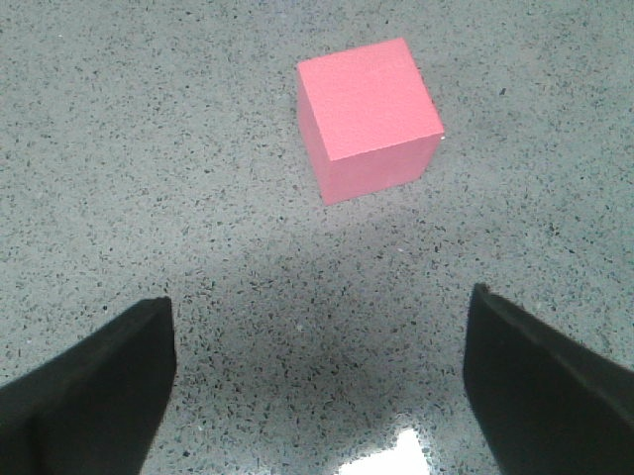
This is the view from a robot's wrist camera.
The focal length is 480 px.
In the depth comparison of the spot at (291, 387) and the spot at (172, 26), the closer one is the spot at (291, 387).
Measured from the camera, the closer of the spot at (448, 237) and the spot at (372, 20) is the spot at (448, 237).
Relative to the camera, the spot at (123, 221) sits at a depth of 28 cm.
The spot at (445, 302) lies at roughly 27 cm from the camera.
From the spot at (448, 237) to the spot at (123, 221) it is 19 cm.
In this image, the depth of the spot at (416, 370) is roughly 25 cm.
